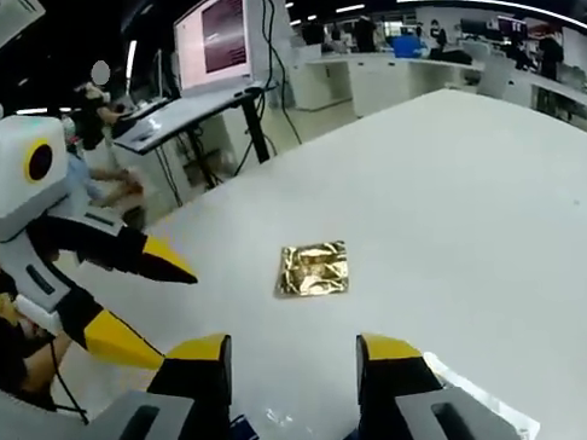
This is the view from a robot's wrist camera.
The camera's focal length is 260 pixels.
<question>What's the camera depth reading for the gold foil packet located at column 313, row 270 (mm)?</question>
<answer>approx. 232 mm</answer>
<question>In the real world, how wide is the gold foil packet located at column 313, row 270 (mm)?</question>
<answer>approx. 63 mm</answer>
<question>Depth of the monitor located at column 210, row 34 from the viewer (mm)?</question>
<answer>approx. 434 mm</answer>
